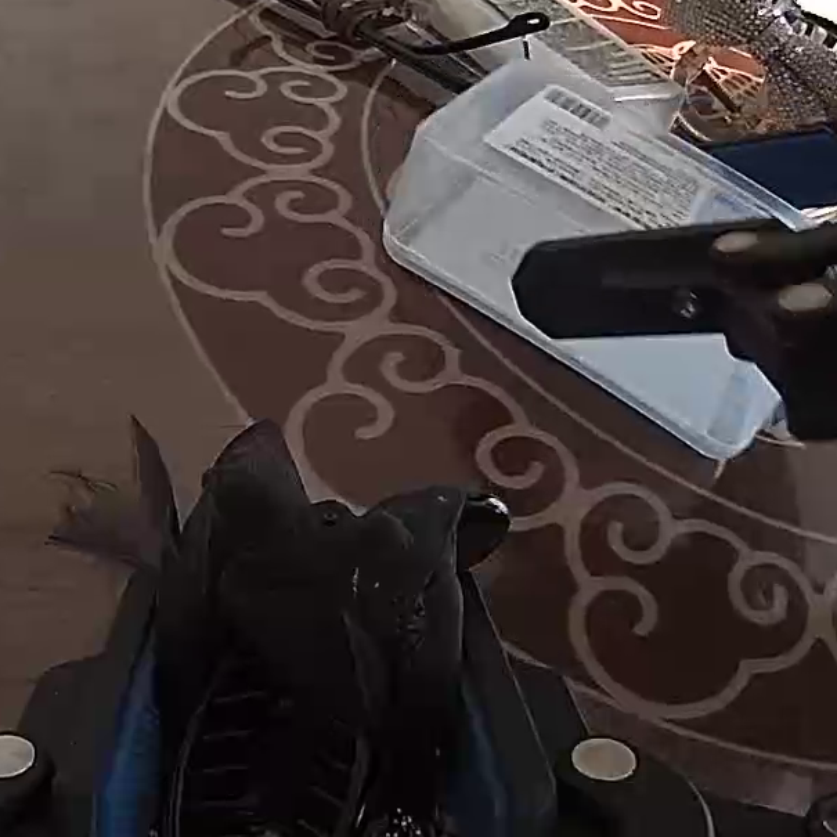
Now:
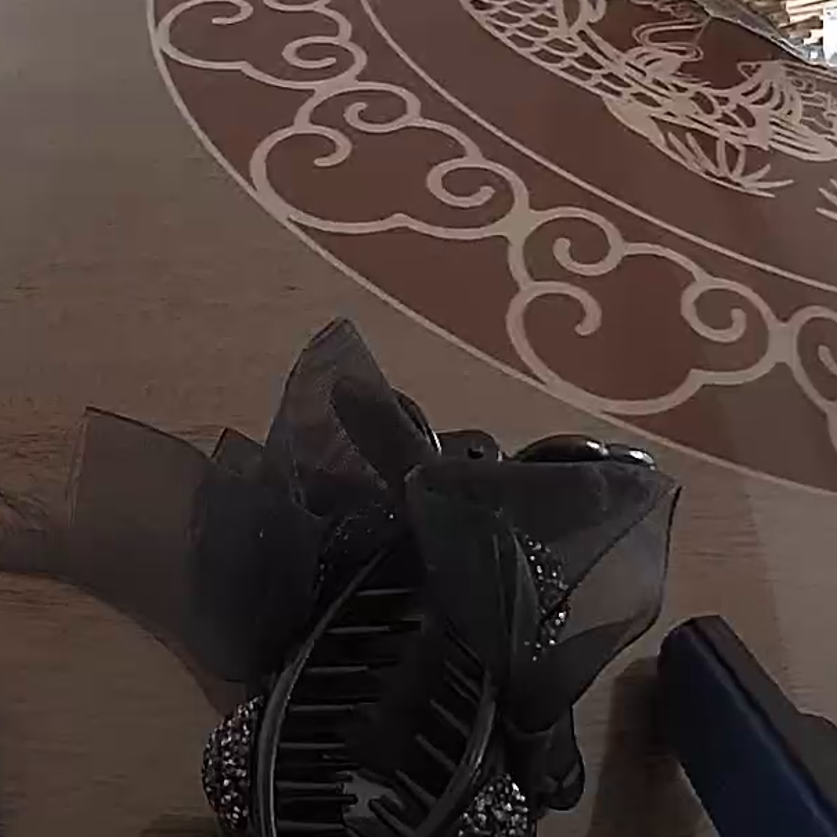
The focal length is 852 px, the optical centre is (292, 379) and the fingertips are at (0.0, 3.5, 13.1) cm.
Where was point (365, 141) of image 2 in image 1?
[407, 405]
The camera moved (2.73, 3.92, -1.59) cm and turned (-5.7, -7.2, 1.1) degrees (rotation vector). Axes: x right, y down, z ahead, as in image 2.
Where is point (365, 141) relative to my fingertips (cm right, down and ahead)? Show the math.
Match in image 1: (407, 405)
Lens distortion: small
With the camera's turn undone = (407, 405) rotated by (5.7, 7.2, -1.1) degrees = (519, 316)
Parallax in y = 316 - 141 = 175 px
Pixels from centre = 316 - 379 = -63 px
Depth = (focal length * move down - pixels from centre * move ahead) / parallax = (852 * 3.92 - (-63) * (-1.59)) / 175 = (3339.84 - 100.17) / 175 = 3239.67 / 175 = 18.5 cm
Right of the camera = (x - centre x) * depth / focal length = (365 - 292) * 18.5 / 852 = 1.6 cm
Down from the camera = (y - centre y) * depth / focal length = (141 - 379) * 18.5 / 852 = -5.2 cm
Offset = (right, down, depth) - fingertips = (1.6, -5.2, 18.5) - (0.0, 3.5, 13.1) = (1.6, -8.7, 5.4) cm
Is that point where the fingertips would close? no
